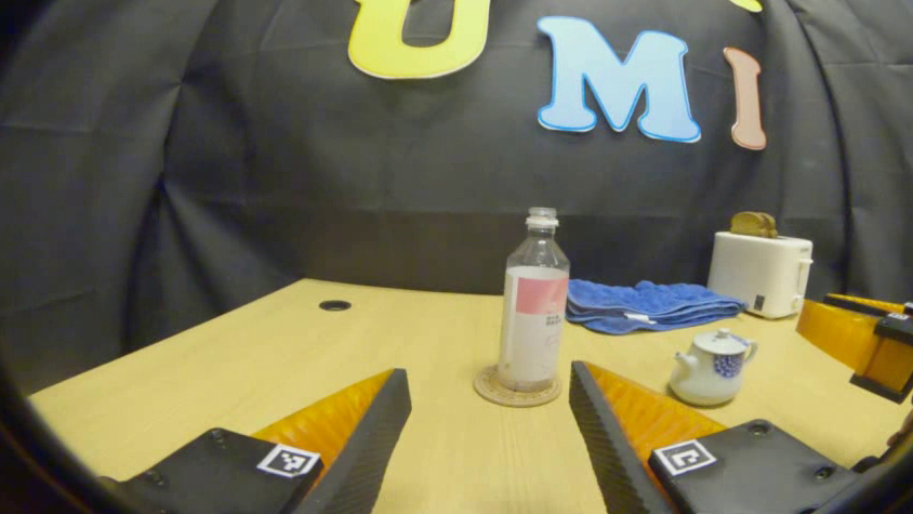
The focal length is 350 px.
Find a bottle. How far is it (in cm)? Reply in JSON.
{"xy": [537, 265], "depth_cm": 30.4}
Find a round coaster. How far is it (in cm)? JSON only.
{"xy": [488, 386], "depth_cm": 32.5}
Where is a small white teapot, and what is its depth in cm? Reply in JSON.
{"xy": [704, 381], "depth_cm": 25.0}
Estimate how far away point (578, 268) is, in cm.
67.2
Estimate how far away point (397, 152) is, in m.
0.65
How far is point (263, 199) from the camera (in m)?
0.65
